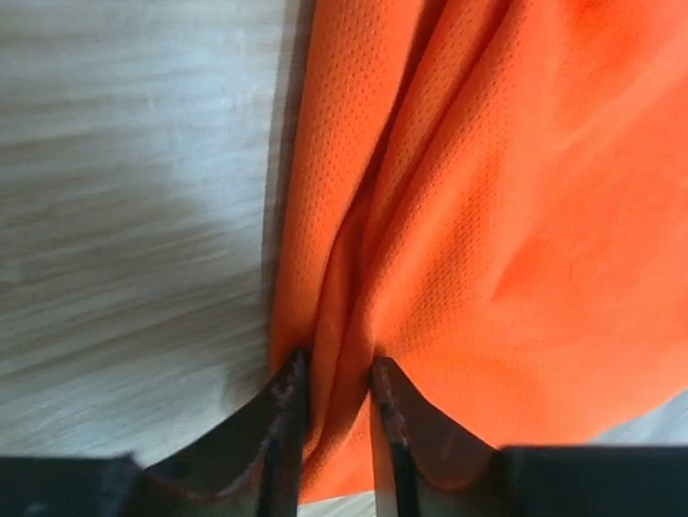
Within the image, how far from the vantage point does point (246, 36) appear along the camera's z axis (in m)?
0.103

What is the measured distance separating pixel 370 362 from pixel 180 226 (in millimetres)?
58

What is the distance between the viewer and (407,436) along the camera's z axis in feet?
0.282

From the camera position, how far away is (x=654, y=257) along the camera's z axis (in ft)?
0.669

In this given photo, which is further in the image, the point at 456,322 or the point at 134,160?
the point at 456,322

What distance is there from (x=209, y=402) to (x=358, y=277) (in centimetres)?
4.8

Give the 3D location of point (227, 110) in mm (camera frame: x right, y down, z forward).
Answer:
(-22, -28, 107)

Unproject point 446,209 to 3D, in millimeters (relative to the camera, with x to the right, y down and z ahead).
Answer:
(25, -12, 136)

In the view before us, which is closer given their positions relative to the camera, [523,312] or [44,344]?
[44,344]

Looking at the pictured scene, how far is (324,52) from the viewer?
11.0cm

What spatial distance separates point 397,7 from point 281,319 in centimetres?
7.2

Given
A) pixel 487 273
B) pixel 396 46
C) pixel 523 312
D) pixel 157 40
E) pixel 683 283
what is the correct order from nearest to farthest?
pixel 157 40 < pixel 396 46 < pixel 487 273 < pixel 523 312 < pixel 683 283

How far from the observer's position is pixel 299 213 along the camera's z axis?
0.124m

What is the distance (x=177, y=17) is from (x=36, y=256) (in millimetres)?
47

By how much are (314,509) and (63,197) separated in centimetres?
14.2

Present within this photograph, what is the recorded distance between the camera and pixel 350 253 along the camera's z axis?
0.135 metres

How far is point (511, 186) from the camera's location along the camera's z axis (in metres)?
0.142

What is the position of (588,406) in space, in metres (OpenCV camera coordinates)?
(0.098, 0.059, 0.218)

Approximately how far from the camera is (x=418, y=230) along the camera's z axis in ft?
0.435

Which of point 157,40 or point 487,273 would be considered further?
point 487,273

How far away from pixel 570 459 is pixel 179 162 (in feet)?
0.296

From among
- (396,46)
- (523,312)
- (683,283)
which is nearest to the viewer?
(396,46)

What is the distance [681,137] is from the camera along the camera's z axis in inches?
7.35
